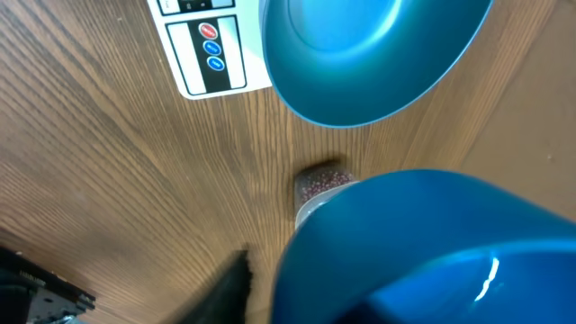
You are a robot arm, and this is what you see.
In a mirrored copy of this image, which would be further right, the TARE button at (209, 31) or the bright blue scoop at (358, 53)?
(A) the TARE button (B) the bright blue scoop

(A) the TARE button

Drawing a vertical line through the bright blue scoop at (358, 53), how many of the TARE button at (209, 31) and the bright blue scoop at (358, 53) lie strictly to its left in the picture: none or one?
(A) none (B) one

(B) one

